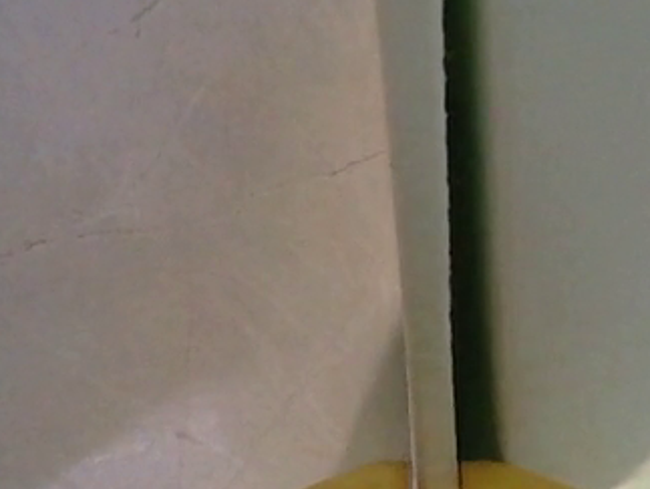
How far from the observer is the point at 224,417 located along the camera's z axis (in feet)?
0.363

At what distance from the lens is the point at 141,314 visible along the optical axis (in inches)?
3.94

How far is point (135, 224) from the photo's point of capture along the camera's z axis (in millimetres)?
96

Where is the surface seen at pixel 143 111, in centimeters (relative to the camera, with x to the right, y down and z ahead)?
(-2.0, -1.5, 9.3)

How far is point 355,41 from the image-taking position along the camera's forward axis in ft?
0.338

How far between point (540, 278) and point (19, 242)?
0.225 feet

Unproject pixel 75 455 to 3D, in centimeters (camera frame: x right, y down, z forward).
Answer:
(-3.0, 2.5, 10.1)

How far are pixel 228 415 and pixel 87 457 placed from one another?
0.018m

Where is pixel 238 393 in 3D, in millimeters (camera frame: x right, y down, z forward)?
(-11, 20, 111)

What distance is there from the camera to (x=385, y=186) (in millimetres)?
113

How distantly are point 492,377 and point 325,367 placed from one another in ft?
0.080

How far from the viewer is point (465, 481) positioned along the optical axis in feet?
0.274

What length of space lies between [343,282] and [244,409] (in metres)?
0.022

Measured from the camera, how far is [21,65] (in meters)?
0.085

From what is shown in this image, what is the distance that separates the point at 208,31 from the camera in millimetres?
93

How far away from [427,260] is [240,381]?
33 mm

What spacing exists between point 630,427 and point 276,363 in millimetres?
57

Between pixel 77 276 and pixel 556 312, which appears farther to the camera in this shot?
pixel 556 312

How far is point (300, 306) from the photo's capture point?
0.111m

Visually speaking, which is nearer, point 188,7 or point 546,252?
point 188,7
